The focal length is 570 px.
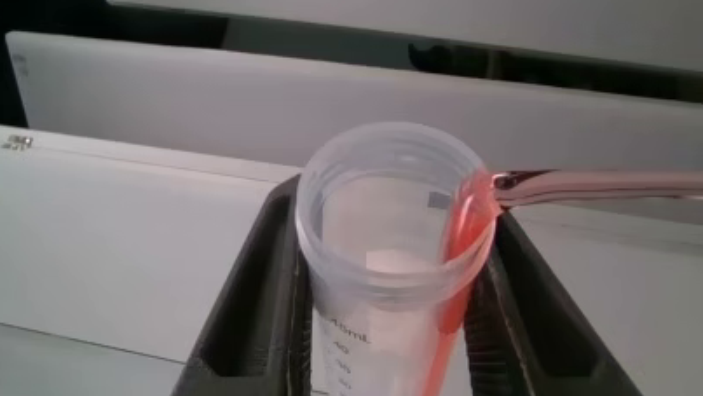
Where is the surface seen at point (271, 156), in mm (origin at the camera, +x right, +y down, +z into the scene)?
(-152, -78, 1065)

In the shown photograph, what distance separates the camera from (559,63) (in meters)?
1.402

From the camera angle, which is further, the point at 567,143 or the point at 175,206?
the point at 567,143

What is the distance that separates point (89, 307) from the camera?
1.022 m

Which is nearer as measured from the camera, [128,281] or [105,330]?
[128,281]

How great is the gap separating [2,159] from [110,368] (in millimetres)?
443

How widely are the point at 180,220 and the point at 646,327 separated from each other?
0.701 m

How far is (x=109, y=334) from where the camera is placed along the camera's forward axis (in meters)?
1.055

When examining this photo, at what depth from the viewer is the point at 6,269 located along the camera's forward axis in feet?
3.314

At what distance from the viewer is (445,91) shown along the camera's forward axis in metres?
0.971

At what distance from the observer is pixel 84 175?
85.0 centimetres

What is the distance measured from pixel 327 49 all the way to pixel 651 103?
2.440 ft

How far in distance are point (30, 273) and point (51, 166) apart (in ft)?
0.881

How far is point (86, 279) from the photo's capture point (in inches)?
38.60

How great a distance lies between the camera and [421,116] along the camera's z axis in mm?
990

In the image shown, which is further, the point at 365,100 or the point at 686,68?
the point at 686,68

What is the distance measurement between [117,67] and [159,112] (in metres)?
0.107

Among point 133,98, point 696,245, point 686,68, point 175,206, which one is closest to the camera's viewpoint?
point 696,245

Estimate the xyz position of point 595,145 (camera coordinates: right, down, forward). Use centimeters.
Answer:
(41.0, -8.7, 96.8)

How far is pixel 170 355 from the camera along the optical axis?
1051mm

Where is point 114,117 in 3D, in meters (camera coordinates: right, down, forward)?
(-0.455, -0.153, 1.066)

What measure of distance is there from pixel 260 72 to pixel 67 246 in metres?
0.449

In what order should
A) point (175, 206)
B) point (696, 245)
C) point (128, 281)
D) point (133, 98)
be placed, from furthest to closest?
point (133, 98) > point (128, 281) > point (175, 206) > point (696, 245)
